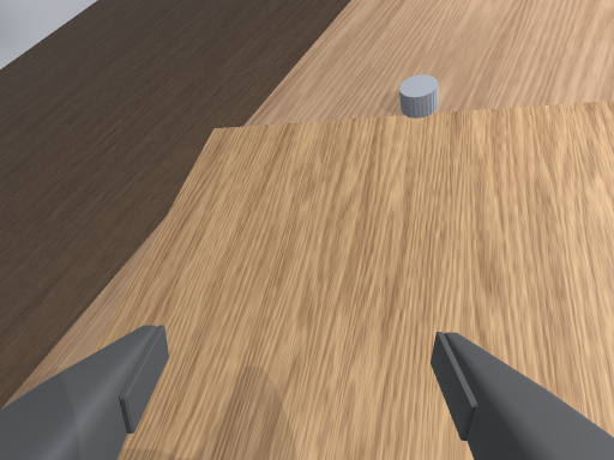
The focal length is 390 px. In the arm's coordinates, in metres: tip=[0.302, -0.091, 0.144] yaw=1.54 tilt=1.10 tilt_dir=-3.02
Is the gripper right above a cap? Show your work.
Cap: at (419, 96)
Spot straight below the gripper: (358, 423)
Error right in the picture ≈ 0.065 m
Error up in the picture ≈ 0.228 m
Picture right, in the arm's axes = (cos(yaw), sin(yaw)) = (cos(1.54), sin(1.54)) = (0.031, 1.000)
Picture up, in the arm's axes = (-sin(yaw), cos(yaw)) = (-1.000, 0.031)
Move = error right · picture right + error up · picture up = 0.065 · (0.031, 1.000) + 0.228 · (-1.000, 0.031) = (-0.226, 0.072) m
New position = tip + move = (0.302, -0.091) + (-0.226, 0.072) = (0.076, -0.019) m
Distance to move = √((-0.226)² + 0.072²) = 0.237 m
Lined up (within 0.02 m)? 0.237 ≥ 0.02, so no
